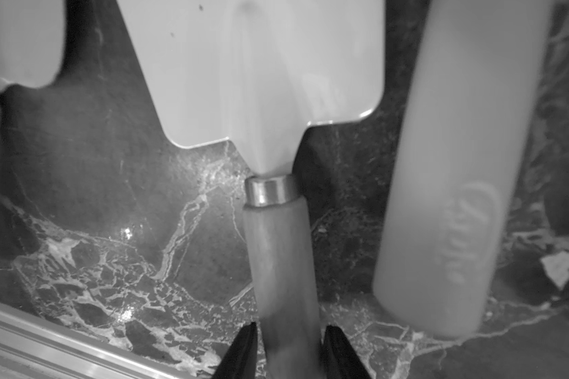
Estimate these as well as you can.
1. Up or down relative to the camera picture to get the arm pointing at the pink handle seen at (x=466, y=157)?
Up.
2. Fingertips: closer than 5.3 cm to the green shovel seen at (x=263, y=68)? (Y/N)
N.
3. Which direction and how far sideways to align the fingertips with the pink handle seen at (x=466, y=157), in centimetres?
Right by 3.5 cm.
